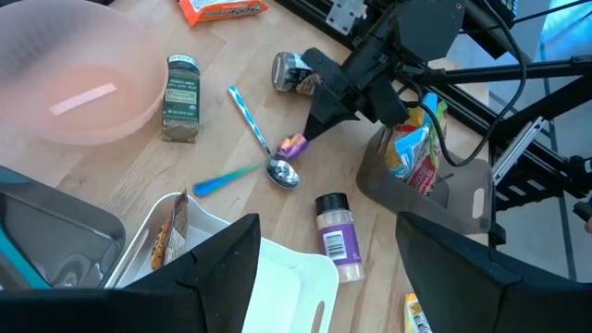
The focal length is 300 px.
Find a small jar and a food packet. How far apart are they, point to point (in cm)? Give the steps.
Small jar: at (334, 214), depth ~ 38.2 cm
Food packet: at (220, 13), depth ~ 47.5 cm
Offset in the image plane ~ 35.0 cm
Depth offset = 47.5 - 38.2 = 9.3 cm
Distance = sqrt(offset in the image plane**2 + depth offset**2) = sqrt(35.0**2 + 9.3**2) = 36.2 cm
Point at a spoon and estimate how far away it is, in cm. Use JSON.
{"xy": [282, 174], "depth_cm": 40.3}
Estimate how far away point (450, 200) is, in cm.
52.0
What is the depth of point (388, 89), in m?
0.368
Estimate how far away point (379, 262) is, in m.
0.428
